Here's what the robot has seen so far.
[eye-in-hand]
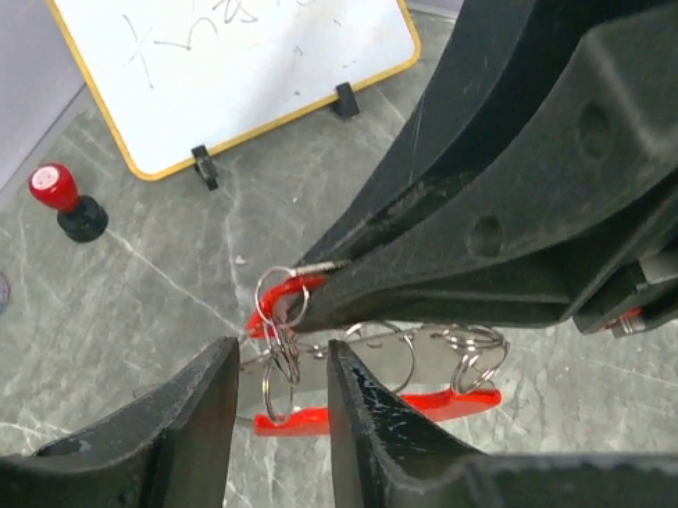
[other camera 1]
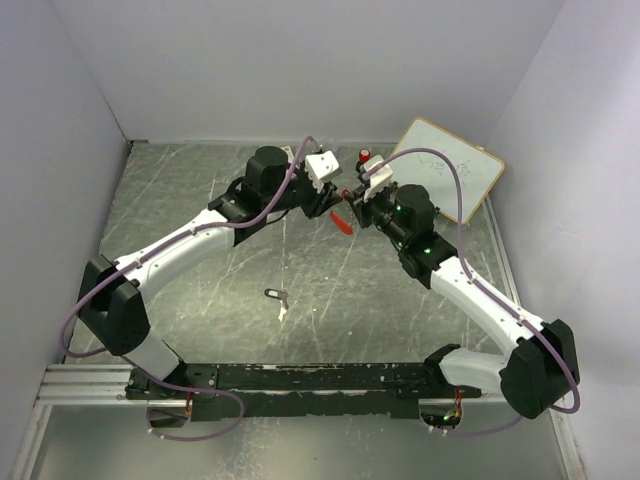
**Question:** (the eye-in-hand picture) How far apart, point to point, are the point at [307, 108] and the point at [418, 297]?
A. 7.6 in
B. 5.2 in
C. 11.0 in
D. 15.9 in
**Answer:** D. 15.9 in

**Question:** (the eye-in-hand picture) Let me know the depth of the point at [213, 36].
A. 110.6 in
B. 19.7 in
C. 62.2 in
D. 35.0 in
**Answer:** B. 19.7 in

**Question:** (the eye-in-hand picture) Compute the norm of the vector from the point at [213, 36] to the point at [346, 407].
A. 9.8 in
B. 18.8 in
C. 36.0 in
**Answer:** B. 18.8 in

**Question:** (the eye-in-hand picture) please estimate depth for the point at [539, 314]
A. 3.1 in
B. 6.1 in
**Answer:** B. 6.1 in

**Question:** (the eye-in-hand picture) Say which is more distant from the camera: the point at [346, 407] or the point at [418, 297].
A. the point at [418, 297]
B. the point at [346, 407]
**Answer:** A. the point at [418, 297]

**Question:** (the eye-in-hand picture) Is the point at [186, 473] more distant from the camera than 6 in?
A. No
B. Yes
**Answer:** A. No

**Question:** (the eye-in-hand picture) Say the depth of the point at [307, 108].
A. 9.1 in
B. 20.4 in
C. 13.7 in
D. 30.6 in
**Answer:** B. 20.4 in

